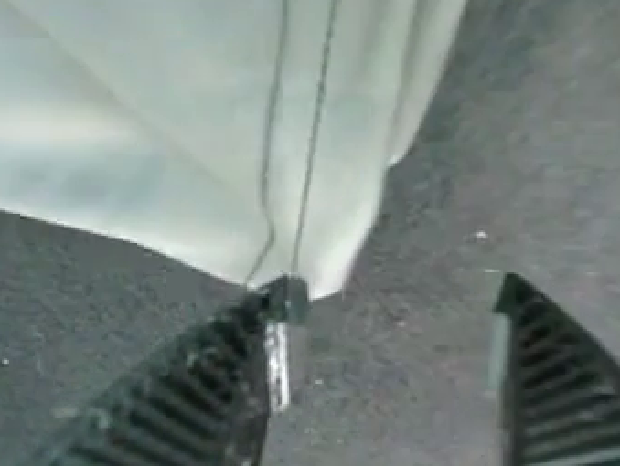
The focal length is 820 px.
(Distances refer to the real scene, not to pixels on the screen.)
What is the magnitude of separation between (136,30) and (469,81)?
63mm

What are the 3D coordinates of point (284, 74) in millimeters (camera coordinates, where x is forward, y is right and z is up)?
(150, -5, 29)

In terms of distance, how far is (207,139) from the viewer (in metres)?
0.161

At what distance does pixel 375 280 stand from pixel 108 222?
60mm

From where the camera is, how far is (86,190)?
17.2 cm

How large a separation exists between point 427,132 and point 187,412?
0.083m

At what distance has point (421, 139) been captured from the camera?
166 mm

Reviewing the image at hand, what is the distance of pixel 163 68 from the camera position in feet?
0.505

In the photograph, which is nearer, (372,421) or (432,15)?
(432,15)

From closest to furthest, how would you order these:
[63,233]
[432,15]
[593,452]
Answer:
[593,452] → [432,15] → [63,233]

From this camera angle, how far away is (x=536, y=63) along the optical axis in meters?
0.152

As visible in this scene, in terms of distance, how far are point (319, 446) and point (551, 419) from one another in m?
0.136

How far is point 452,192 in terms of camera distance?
17.2cm

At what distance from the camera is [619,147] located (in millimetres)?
160

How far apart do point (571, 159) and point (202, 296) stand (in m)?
0.092

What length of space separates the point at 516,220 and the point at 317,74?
0.057 metres

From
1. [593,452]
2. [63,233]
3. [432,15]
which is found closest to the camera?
[593,452]

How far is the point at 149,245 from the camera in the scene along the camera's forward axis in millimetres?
179

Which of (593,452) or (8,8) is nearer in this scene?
(593,452)

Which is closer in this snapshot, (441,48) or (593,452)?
(593,452)

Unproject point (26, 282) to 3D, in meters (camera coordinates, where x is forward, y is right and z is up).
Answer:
(0.205, -0.068, -0.012)

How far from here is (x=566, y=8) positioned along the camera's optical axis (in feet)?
0.475

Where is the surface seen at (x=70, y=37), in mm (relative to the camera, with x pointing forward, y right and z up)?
(153, -44, 36)
